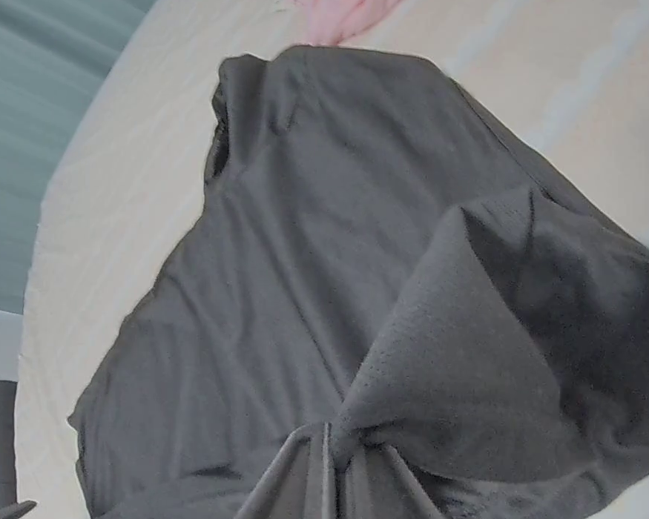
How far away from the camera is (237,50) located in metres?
0.417

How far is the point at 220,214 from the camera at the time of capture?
0.330 m

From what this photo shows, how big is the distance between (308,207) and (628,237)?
7.30 inches

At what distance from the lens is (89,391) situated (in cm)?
44.8

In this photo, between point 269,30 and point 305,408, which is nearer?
point 305,408

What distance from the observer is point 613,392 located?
0.124 metres

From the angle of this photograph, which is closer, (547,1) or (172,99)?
(547,1)

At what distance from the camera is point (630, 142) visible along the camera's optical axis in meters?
0.142

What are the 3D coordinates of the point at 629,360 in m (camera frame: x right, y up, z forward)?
(0.116, -0.041, 0.123)

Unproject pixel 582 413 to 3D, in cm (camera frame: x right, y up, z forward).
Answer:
(10.0, -6.1, 12.8)

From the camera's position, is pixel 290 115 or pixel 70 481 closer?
pixel 290 115

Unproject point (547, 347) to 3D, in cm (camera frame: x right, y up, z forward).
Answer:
(9.1, -3.7, 14.4)

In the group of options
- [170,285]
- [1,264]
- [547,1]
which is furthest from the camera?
[1,264]

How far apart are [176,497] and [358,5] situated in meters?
0.421

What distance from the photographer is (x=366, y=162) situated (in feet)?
0.755

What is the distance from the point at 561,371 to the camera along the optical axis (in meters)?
0.139

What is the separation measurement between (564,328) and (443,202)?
0.282ft

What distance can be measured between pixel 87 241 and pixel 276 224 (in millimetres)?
538

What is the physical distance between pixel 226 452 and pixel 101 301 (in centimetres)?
36.1

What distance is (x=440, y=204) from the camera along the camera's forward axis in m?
0.194

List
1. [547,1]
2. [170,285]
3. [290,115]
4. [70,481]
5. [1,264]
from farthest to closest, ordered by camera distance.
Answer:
[1,264], [70,481], [170,285], [290,115], [547,1]

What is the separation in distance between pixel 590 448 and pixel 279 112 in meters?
0.304

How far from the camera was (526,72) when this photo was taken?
18.2cm
